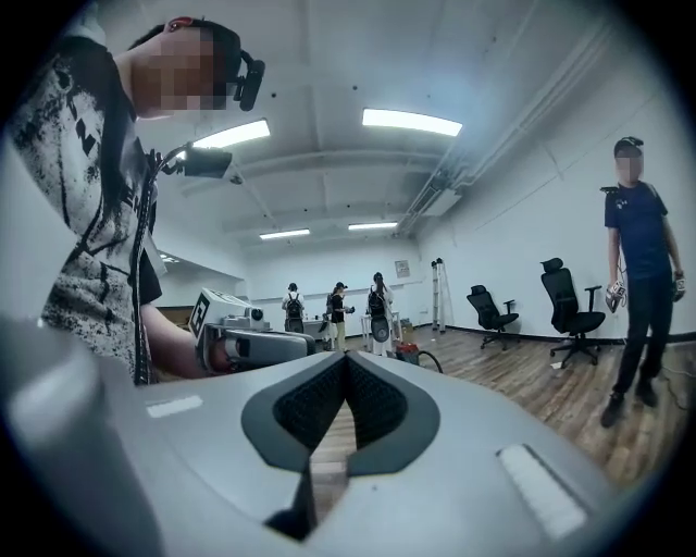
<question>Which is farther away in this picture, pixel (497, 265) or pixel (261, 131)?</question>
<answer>pixel (497, 265)</answer>
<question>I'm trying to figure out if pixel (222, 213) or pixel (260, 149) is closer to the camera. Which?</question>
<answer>pixel (260, 149)</answer>
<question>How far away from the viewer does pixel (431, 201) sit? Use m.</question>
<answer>3.08</answer>
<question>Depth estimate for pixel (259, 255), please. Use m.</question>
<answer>4.86</answer>
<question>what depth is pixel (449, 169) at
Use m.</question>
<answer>2.47</answer>
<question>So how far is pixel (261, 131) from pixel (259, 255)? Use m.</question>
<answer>4.14</answer>
